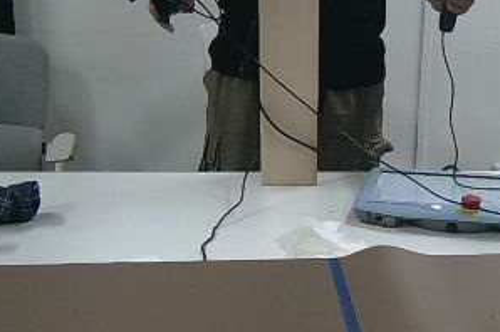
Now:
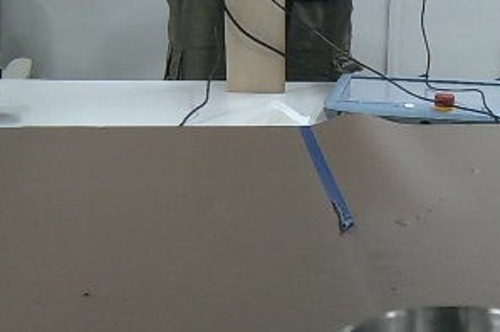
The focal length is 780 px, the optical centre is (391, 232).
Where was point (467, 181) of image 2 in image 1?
[487, 330]
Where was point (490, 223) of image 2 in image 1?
out of view
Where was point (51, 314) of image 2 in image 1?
out of view
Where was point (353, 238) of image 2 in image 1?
out of view
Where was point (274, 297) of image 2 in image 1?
out of view
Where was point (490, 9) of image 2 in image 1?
out of view
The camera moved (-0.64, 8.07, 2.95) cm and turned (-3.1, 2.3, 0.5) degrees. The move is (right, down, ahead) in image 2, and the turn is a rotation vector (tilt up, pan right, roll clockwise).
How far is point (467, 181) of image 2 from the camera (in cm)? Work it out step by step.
Match in image 1: (487, 330)
Lens distortion: small
Without the rotation = (487, 330) rotated by (3.1, -2.3, -0.5) degrees = (456, 286)
Parallax in y = 286 - 181 = 105 px
Pixels from centre = 286 - 232 = 54 px
Depth = (focal length * move down - pixels from centre * move ahead) / parallax = (780 * 8.07 - 54 * 2.95) / 105 = (6294.6 - 159.3) / 105 = 6135.3 / 105 = 58.4 cm
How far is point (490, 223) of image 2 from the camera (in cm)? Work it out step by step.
Match in image 1: out of view, so can't triangulate
Estimated depth: about 50.8 cm
